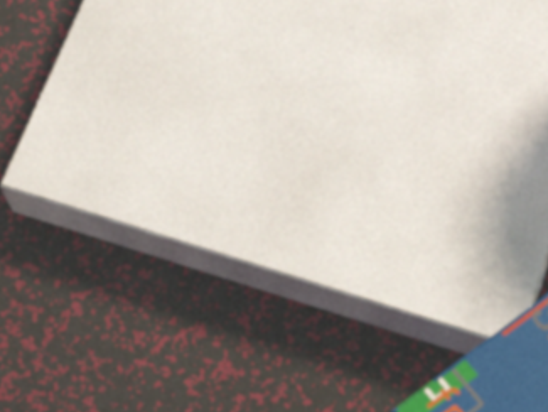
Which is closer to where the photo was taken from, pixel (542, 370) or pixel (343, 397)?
pixel (542, 370)
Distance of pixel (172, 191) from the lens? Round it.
51 cm
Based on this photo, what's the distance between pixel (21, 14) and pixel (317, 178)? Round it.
13 cm
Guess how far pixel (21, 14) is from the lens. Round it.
56 cm
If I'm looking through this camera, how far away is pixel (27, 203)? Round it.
52 cm
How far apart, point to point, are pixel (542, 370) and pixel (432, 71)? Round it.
22 cm
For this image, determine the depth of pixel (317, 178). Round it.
50 cm
